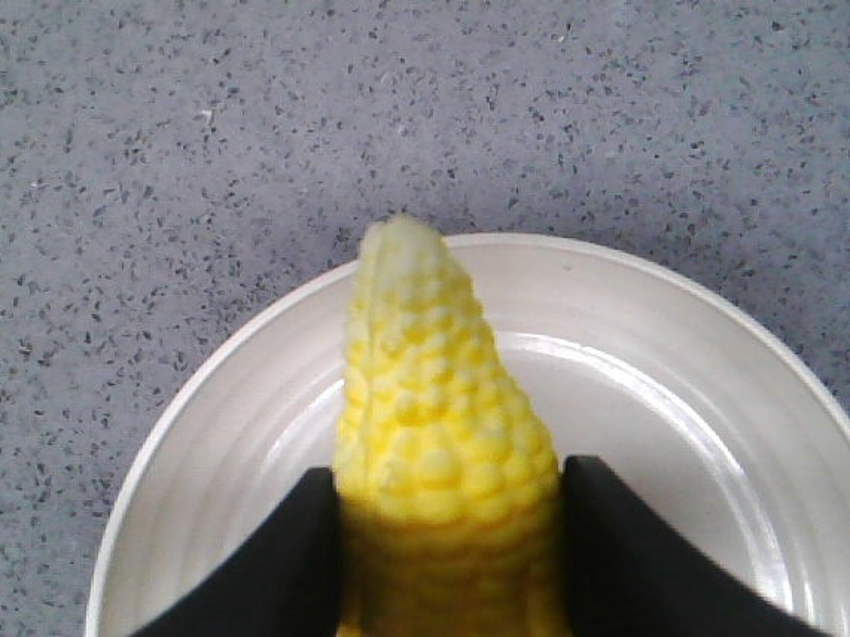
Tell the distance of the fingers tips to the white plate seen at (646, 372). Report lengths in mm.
Approximately 97 millimeters.

